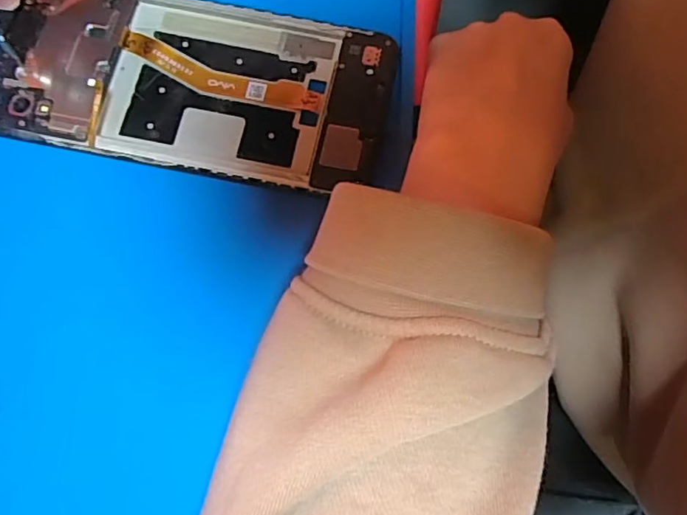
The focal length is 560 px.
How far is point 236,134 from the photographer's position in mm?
215

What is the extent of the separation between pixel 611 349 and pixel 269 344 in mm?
277

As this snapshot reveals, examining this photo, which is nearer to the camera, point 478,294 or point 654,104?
point 478,294

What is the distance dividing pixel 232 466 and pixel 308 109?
12.9 cm

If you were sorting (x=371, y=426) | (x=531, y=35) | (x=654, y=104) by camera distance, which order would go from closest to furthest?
(x=371, y=426), (x=531, y=35), (x=654, y=104)

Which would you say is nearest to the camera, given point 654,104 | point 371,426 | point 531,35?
point 371,426

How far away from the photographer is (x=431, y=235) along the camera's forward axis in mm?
154

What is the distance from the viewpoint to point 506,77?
0.686ft

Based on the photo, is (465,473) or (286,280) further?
(286,280)

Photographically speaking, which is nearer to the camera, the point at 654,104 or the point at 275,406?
the point at 275,406

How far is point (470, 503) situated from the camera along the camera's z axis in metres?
0.149

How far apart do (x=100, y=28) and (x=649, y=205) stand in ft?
1.002

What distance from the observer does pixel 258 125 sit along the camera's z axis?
8.49 inches

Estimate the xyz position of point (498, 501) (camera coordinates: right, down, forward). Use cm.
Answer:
(4.2, 6.5, 15.1)

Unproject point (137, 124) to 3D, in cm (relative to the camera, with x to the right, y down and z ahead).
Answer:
(-7.8, -5.2, 21.9)

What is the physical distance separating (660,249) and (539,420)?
210mm

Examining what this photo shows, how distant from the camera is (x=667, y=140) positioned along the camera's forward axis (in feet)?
0.997

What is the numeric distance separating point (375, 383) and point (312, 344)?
2.4cm

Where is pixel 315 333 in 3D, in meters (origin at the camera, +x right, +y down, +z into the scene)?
(-0.007, 0.021, 0.160)

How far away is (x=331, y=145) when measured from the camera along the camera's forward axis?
0.207 m

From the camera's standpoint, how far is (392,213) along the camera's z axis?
0.155 metres

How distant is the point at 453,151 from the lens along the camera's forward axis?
0.597 ft

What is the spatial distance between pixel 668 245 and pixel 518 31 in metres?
0.175
